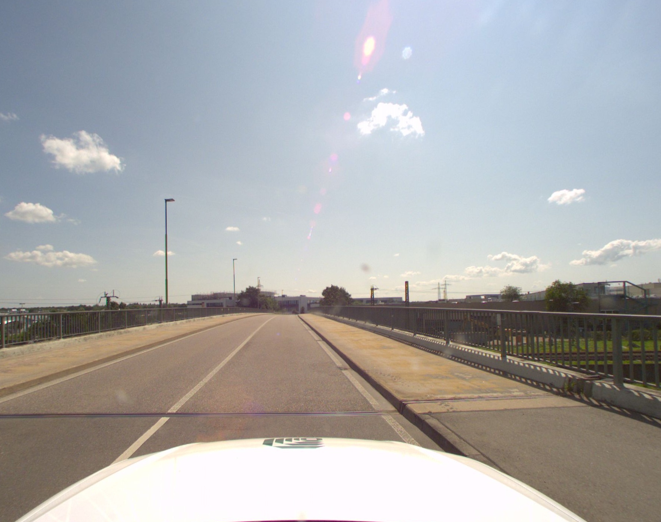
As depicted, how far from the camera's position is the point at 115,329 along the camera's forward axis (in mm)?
15226

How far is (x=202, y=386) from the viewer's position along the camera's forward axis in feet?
20.6

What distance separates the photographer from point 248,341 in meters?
13.8

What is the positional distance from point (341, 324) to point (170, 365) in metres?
15.1

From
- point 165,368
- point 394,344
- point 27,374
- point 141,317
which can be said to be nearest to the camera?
point 27,374

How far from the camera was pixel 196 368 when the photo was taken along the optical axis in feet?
26.5

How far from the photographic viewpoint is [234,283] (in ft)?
177

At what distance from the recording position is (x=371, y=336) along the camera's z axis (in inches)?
555

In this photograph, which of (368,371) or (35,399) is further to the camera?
(368,371)

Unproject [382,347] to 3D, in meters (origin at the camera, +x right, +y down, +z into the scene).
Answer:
(1.53, 2.56, 10.98)

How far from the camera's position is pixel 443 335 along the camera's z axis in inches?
400

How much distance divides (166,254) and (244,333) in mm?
9625

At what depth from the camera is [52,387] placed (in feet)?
19.3

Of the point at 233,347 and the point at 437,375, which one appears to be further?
the point at 233,347

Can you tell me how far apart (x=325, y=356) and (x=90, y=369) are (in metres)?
6.01

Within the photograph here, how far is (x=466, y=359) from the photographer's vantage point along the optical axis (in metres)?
8.49

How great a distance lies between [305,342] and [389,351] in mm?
4725

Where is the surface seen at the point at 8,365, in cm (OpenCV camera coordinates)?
(-751, 236, 750)

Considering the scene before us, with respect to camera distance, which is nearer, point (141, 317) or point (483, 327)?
point (483, 327)

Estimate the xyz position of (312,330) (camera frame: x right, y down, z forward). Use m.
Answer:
(-1.02, 3.72, 19.55)

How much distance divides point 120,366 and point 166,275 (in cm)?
1618

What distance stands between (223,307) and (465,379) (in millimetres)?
39607

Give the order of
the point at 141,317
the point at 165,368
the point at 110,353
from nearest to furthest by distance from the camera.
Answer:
the point at 165,368 → the point at 110,353 → the point at 141,317
